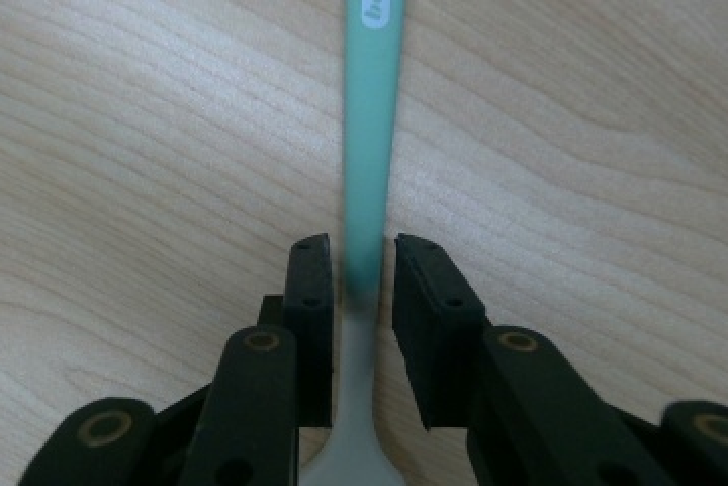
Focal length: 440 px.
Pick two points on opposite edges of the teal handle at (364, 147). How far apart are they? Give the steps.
True size ≈ 1.2 cm
Endpoints: (344, 147), (391, 149)
Size in the image = √((391 − 344)² + (149 − 147)²) = 47 px
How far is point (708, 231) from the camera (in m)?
0.116
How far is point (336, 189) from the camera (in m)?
0.116
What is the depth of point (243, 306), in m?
0.118
